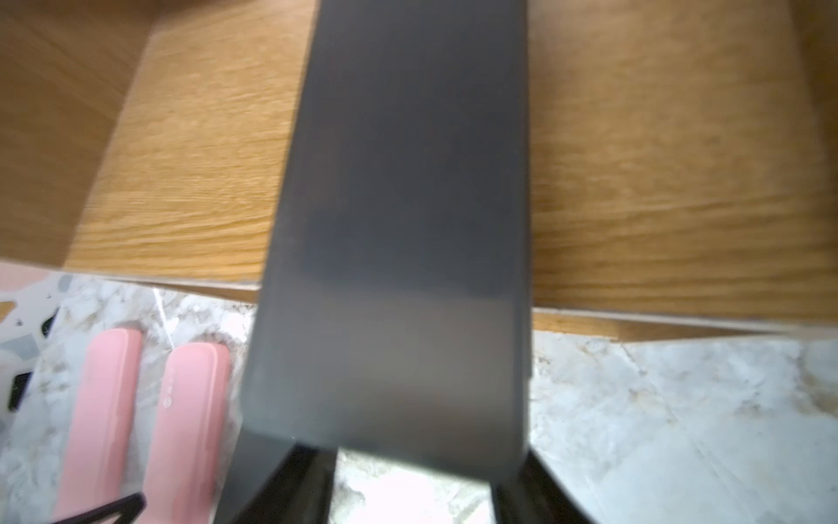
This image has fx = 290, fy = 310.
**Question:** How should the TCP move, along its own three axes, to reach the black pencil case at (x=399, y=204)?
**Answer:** 0.4 cm to the left, 6.6 cm up and 1.2 cm forward.

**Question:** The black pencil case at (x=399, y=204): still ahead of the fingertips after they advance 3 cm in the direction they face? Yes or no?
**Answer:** No.

